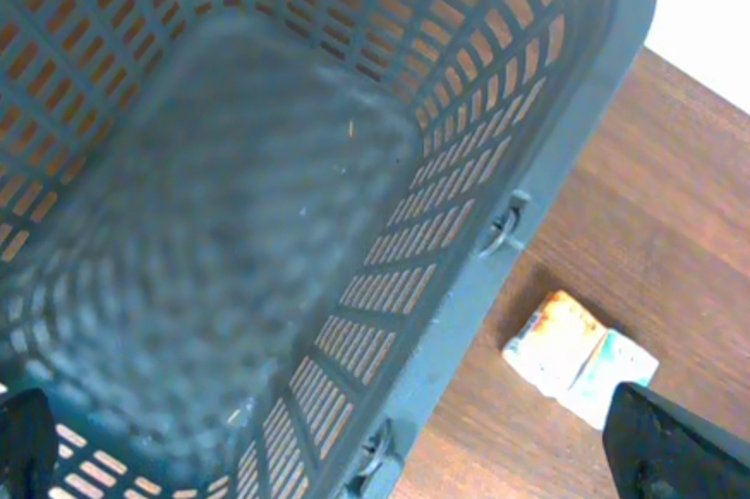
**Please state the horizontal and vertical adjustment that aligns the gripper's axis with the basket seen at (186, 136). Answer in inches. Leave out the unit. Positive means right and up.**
(-5.1, -2.9)

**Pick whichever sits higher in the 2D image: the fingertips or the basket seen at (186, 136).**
the basket seen at (186, 136)

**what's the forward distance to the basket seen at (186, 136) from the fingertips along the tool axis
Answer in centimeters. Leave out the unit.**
39.2

